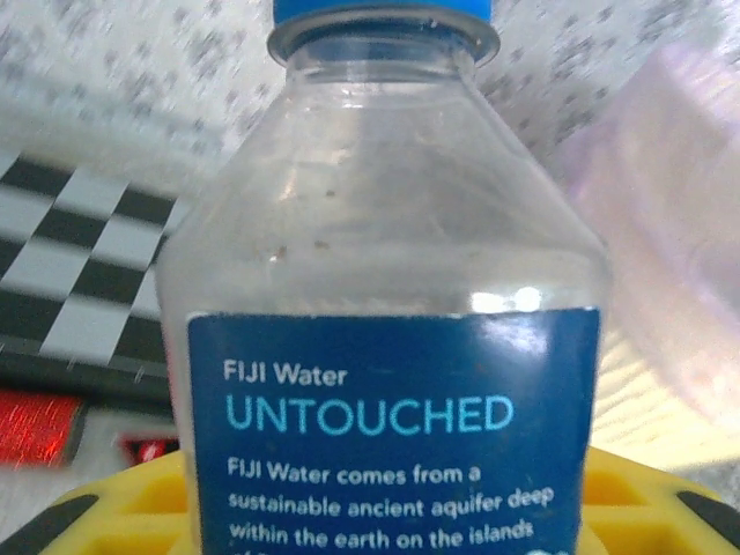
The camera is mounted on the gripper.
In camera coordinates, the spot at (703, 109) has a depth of 8.7 inches.
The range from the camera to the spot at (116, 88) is 18.2 inches.
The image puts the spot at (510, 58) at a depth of 18.3 inches.
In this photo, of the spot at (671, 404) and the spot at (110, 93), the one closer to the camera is the spot at (671, 404).
